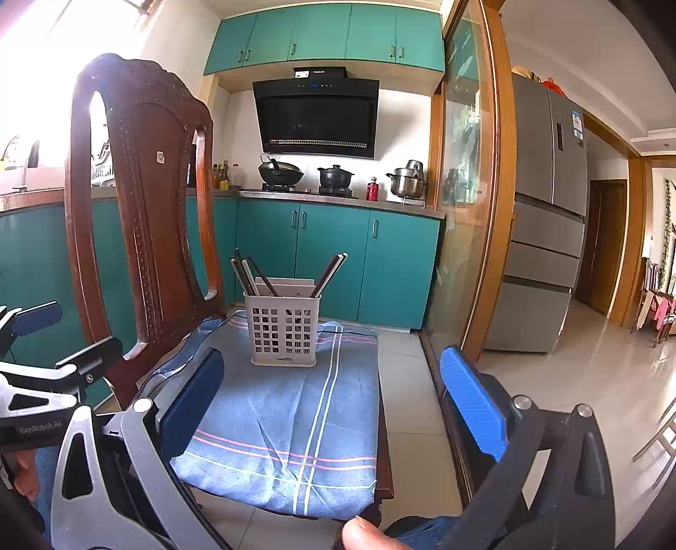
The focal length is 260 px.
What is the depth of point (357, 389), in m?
0.439
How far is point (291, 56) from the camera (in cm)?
133.9
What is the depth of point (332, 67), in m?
1.448
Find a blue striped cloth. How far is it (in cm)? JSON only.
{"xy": [287, 440], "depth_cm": 31.8}
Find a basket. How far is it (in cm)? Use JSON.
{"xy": [282, 325], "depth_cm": 48.0}
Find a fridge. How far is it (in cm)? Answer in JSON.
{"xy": [531, 264], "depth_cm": 126.6}
